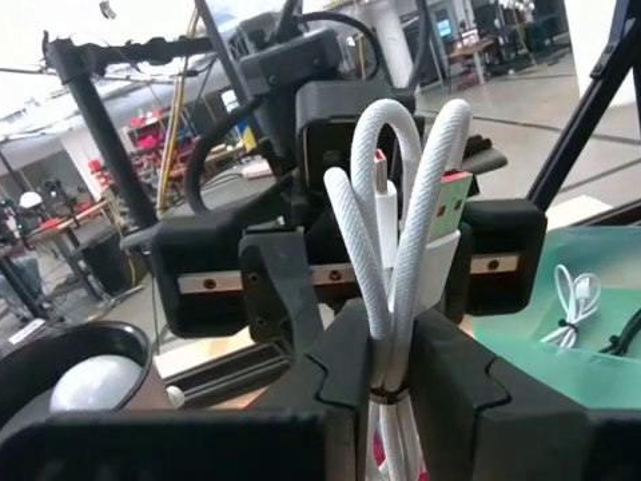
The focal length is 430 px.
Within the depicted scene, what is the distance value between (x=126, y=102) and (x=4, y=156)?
1179 mm

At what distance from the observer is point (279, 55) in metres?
0.239

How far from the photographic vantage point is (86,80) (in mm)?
876

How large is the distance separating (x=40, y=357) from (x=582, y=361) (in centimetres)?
35.8

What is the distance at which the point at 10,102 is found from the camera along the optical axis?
4056 millimetres

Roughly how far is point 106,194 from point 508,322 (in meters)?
4.779

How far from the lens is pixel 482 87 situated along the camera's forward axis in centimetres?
456.7

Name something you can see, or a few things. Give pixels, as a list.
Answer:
- bundled white USB cable (401, 213)

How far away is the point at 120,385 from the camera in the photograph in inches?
10.43

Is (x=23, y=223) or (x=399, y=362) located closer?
(x=399, y=362)

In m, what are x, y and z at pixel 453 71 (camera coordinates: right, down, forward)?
(1.383, -1.753, 4.408)

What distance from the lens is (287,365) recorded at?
50.4 centimetres

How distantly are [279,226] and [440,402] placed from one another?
13.9 centimetres

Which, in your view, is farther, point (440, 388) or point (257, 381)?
point (257, 381)

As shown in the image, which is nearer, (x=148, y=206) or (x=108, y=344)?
(x=108, y=344)

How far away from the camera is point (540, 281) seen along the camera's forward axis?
1.431 feet

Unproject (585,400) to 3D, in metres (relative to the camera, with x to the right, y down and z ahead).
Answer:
(0.191, 0.115, 0.296)

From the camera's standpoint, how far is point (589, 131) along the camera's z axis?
418 mm
